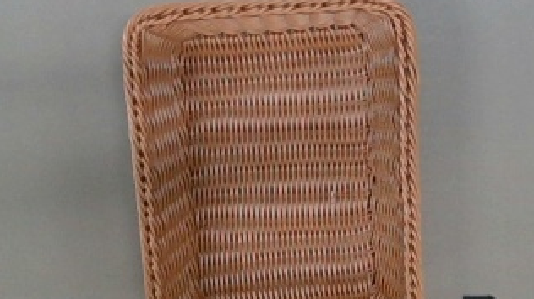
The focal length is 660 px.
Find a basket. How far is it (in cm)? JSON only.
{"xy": [277, 190], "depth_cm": 62.5}
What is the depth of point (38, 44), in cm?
61.2
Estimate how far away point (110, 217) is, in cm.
63.5
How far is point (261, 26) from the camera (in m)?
0.59
